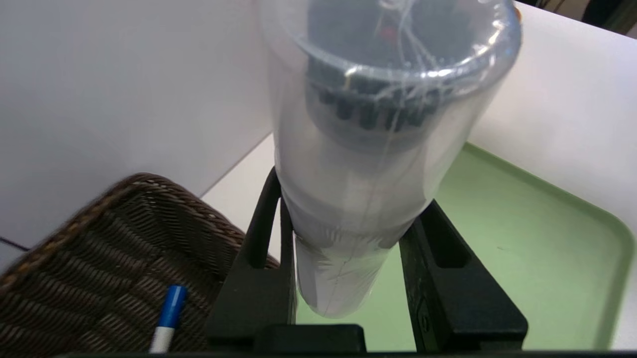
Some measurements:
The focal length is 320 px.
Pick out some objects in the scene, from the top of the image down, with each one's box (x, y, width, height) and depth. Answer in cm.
1. green tray: [297, 145, 338, 206]; 34.4 cm
2. brown wicker basket: [0, 174, 244, 183]; 30.7 cm
3. blue and white marker: [149, 285, 38, 68]; 29.6 cm

